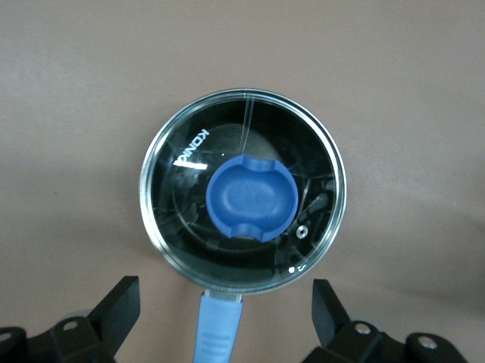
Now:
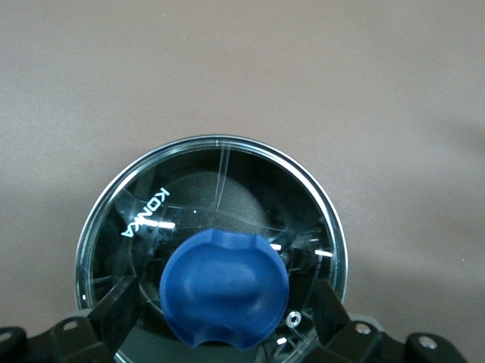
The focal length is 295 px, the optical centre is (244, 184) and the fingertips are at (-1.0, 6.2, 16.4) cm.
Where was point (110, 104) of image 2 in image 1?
[152, 65]
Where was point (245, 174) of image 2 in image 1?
[265, 125]
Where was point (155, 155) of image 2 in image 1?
[196, 104]
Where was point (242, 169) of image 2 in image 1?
[263, 120]
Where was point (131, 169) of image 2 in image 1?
[178, 115]
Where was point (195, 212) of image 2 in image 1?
[223, 155]
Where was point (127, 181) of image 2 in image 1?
[177, 123]
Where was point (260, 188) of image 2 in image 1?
[277, 138]
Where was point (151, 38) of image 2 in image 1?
[184, 5]
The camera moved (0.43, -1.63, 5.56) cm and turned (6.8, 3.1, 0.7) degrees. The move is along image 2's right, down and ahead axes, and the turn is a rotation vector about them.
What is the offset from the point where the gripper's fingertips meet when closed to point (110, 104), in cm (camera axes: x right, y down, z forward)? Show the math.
Match in image 1: (152, 65)
Lens distortion: small
Corrected for the turn = (152, 65) rotated by (-6.8, -3.1, -0.7) degrees = (137, 103)
Disparity in x = 137 − 110 = 27 px
Pixels from centre = 137 − 244 = -107 px
Depth = (focal length × move right − pixels from centre × move ahead) ÷ disparity = (295 × 0.43 − (-107) × 5.56) ÷ 27 = (126.85 − (-594.92)) ÷ 27 = 721.77 ÷ 27 = 26.7 cm
Right of the camera ≈ -12.3 cm
Down from the camera ≈ -7.3 cm
From the fingertips = (right, down, depth) − fingertips = (-12.3, -7.3, 26.7) − (-1.0, 6.2, 16.4) = (-11.3, -13.5, 10.3) cm
Would closing now pinch that exact spot? no
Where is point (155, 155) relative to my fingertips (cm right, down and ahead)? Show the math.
Match in image 1: (196, 104)
Lens distortion: small
Corrected for the turn = (196, 104) rotated by (-6.8, -3.1, -0.7) degrees = (180, 141)
Disparity in x = 180 − 155 = 25 px
Pixels from centre = 180 − 244 = -64 px
Depth = (focal length × move right − pixels from centre × move ahead) ÷ disparity = (295 × 0.43 − (-64) × 5.56) ÷ 25 = (126.85 − (-355.84)) ÷ 25 = 482.69 ÷ 25 = 19.3 cm
Right of the camera = (x − centre x) × depth ÷ focal length = (155 − 244) × 19.3 ÷ 295 = -5.8 cm
Down from the camera = (y − centre y) × depth ÷ focal length = (155 − 184) × 19.3 ÷ 295 = -1.9 cm
From the fingertips = (right, down, depth) − fingertips = (-5.8, -1.9, 19.3) − (-1.0, 6.2, 16.4) = (-4.8, -8.1, 2.9) cm
Would closing now pinch that exact spot? no
